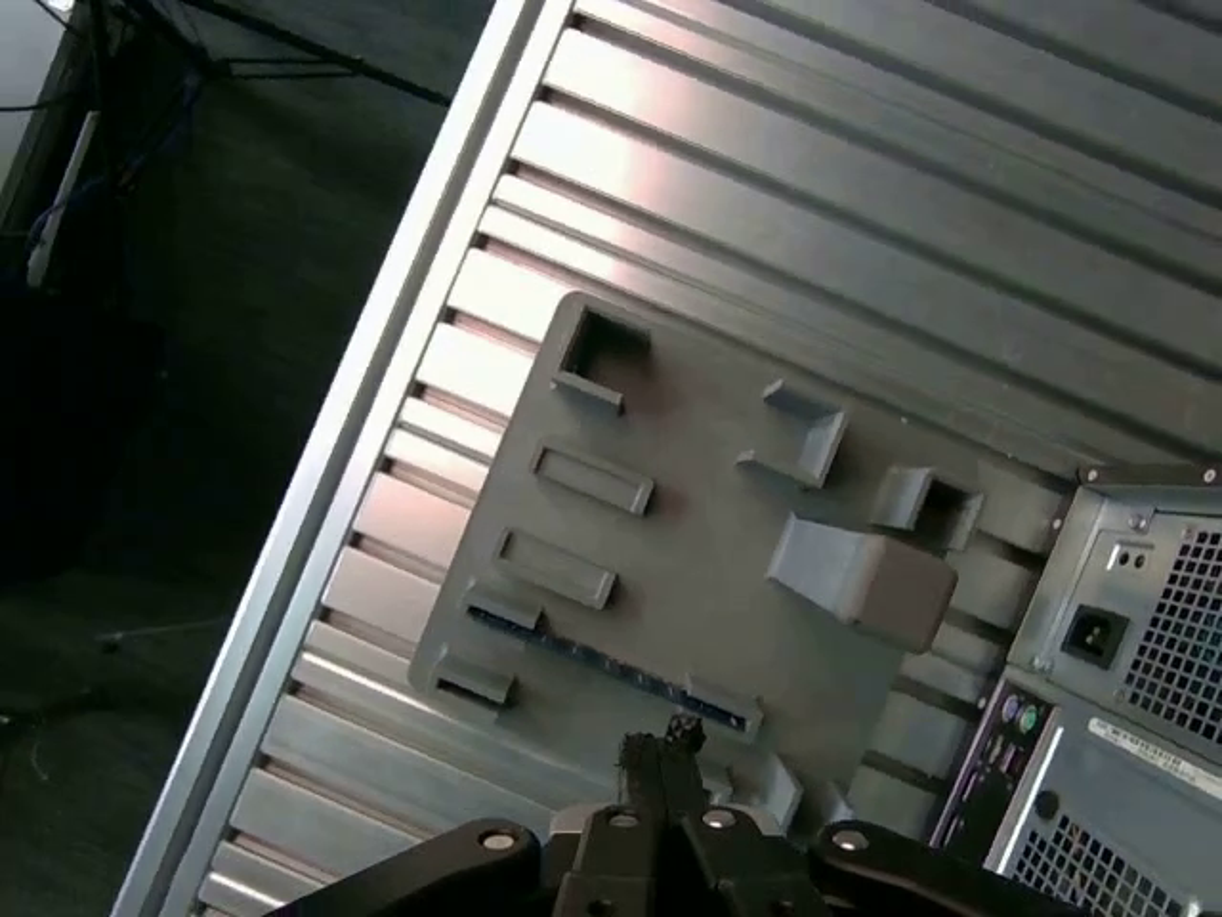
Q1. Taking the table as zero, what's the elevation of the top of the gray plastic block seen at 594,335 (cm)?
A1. approximately 4.7 cm

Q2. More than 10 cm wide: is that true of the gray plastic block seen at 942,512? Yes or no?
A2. no

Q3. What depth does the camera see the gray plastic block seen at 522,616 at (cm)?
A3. approximately 33.8 cm

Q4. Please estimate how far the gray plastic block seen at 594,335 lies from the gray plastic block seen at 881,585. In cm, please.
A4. approximately 18.7 cm

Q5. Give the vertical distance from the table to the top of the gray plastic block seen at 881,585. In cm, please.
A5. approximately 14.5 cm

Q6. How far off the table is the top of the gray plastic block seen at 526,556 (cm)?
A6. approximately 1.9 cm

